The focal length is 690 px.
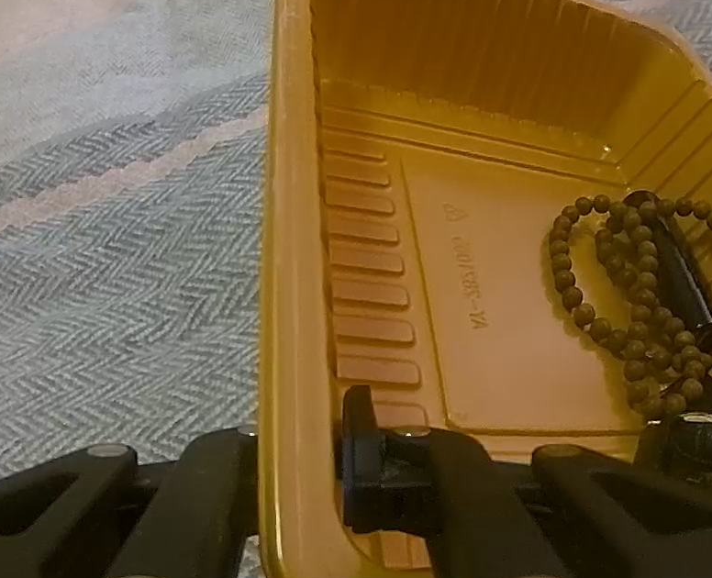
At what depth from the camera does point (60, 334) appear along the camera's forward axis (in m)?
0.353

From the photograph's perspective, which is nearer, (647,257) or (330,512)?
(330,512)

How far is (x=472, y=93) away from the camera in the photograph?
0.995 ft

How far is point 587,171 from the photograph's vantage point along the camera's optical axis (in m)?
0.303

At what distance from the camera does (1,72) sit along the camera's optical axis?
58.9 cm

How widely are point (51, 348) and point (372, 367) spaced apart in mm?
227

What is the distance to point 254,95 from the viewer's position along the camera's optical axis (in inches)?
17.03

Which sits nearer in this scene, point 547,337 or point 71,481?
point 71,481

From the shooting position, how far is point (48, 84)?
532 mm

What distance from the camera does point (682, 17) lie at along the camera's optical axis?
345mm

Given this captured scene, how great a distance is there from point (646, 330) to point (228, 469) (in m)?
0.187

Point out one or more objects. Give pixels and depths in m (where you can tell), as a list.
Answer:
- black cylinder [687,267]: 0.241 m
- orange plastic tray [293,166]: 0.155 m
- brown bead necklace [628,331]

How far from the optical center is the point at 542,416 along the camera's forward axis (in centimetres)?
20.8

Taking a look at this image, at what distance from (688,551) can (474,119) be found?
259 millimetres

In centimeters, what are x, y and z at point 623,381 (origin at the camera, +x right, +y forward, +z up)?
(9.4, 22.6, -3.3)

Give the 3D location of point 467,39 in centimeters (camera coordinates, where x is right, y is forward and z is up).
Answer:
(5.1, 28.8, 11.1)

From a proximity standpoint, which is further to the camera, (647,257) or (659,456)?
(647,257)

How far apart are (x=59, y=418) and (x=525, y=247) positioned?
23.2cm
